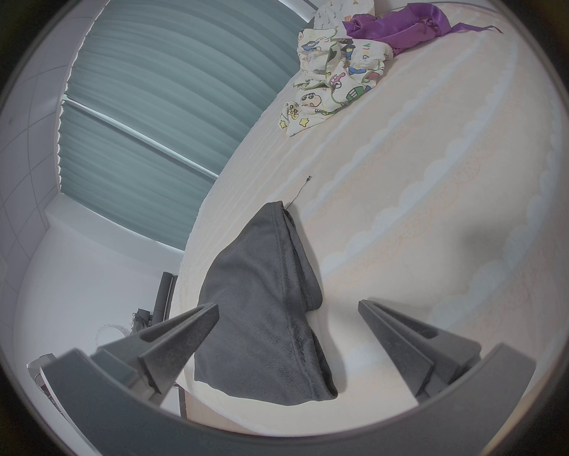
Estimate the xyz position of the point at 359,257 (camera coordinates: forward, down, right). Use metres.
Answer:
(0.111, 0.022, 0.059)

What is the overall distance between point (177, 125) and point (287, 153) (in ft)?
5.20

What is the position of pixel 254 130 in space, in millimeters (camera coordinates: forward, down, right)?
(871, -622, -192)

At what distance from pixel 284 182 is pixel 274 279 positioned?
0.16 meters

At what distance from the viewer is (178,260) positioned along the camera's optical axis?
7.072 ft

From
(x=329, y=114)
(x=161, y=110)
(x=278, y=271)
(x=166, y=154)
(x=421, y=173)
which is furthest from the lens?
(x=166, y=154)

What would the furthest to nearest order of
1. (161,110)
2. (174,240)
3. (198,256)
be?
(174,240) > (161,110) > (198,256)

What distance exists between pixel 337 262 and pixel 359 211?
0.157ft

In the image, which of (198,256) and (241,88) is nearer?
(198,256)

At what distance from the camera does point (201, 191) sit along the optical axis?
5.606 ft

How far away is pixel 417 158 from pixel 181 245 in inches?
110.79

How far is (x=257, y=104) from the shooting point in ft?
3.86

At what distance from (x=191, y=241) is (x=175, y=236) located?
1.52 metres

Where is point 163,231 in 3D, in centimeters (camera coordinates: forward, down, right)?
(197.0, 4.7, -184.0)

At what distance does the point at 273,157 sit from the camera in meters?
0.34

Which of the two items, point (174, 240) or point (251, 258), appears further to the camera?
point (174, 240)

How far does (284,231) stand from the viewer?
0.17 m

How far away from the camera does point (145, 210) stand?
1.67 m

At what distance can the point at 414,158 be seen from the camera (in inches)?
3.87

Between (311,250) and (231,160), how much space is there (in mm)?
1086

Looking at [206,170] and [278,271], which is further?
[206,170]

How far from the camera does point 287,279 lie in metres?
0.14

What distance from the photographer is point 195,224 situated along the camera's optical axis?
1.23m
